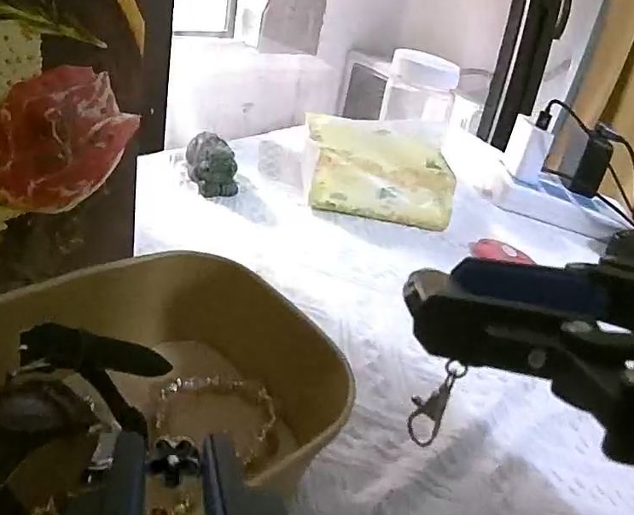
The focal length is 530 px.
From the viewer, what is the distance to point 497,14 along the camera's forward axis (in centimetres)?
186.8

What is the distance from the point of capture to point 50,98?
21.9 centimetres

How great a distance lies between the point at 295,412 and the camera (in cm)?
22.4

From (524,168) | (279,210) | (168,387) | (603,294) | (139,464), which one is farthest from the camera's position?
(524,168)

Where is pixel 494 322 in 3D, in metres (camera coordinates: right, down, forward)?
(0.050, 0.016, 0.141)

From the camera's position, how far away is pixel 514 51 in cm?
99.1

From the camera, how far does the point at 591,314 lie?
169mm

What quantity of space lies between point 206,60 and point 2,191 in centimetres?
196.8

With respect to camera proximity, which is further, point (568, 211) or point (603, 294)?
point (568, 211)

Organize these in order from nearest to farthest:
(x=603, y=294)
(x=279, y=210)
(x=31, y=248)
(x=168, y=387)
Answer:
(x=603, y=294)
(x=168, y=387)
(x=31, y=248)
(x=279, y=210)

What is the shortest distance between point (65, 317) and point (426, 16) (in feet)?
7.844

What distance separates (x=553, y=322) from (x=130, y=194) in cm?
23.8

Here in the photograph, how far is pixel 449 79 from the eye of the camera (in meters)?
0.471

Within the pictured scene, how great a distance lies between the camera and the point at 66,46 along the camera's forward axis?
0.697 feet

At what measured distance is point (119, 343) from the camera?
16.8 cm

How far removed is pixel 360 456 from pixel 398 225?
231mm

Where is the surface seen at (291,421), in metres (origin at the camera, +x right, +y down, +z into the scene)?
(-0.010, 0.072, 0.226)

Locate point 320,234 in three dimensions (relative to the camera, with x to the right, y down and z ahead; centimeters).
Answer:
(0.3, -1.7, 38.9)

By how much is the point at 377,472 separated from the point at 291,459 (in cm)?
8.6

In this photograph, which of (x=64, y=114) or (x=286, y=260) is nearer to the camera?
(x=64, y=114)

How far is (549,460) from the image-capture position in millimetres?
259

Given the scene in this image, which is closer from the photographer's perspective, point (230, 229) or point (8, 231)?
point (8, 231)

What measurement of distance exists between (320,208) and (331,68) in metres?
2.177
